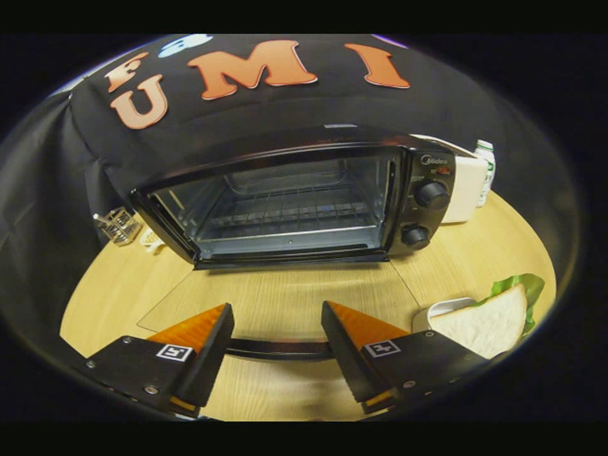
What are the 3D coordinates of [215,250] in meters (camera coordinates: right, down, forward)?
(-0.140, 0.041, 0.306)

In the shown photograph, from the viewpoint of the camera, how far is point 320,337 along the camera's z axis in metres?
0.204

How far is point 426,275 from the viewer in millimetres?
247

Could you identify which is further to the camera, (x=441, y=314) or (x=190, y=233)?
(x=190, y=233)

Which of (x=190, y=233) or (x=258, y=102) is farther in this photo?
(x=258, y=102)

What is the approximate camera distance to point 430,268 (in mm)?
255

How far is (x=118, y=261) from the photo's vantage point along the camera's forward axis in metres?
0.401

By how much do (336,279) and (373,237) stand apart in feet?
0.265

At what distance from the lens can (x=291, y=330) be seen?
215mm

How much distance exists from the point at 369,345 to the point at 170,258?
0.433 metres

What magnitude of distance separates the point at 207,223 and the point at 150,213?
0.379 feet

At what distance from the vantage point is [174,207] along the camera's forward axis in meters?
0.251

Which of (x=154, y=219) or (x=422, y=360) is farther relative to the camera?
(x=154, y=219)

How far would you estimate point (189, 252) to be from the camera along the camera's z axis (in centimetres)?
28.7

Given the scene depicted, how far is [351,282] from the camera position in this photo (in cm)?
26.1

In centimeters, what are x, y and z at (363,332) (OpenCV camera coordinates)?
(3.5, 6.4, 9.7)

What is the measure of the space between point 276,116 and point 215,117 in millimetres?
203

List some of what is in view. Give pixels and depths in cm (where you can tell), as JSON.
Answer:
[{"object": "sandwich", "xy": [489, 326]}, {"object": "small white plate", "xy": [443, 310], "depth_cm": 17.9}, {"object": "wooden table", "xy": [472, 253]}, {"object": "toaster oven", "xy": [301, 196]}]
